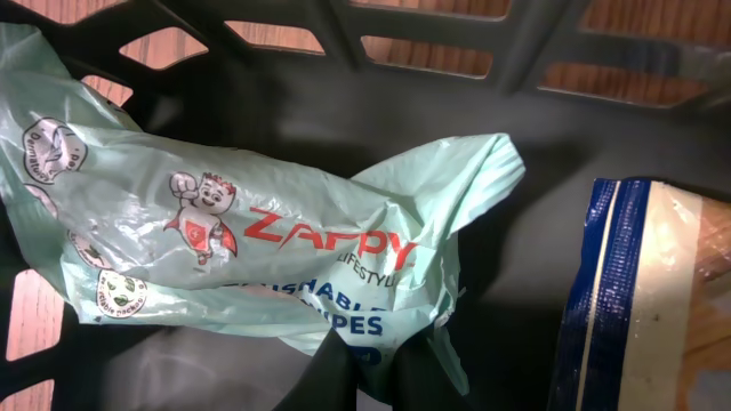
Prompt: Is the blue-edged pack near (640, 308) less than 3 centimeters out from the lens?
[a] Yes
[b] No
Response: [b]

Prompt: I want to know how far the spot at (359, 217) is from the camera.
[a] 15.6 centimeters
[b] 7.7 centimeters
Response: [b]

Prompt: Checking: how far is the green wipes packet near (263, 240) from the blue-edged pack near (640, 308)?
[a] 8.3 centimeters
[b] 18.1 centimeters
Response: [a]

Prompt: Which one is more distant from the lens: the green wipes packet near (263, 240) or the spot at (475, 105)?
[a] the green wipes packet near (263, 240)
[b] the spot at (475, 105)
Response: [b]

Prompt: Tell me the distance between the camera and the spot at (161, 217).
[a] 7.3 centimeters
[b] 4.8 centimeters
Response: [a]

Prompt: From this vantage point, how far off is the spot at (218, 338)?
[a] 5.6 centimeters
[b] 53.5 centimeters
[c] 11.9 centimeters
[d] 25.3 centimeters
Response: [c]

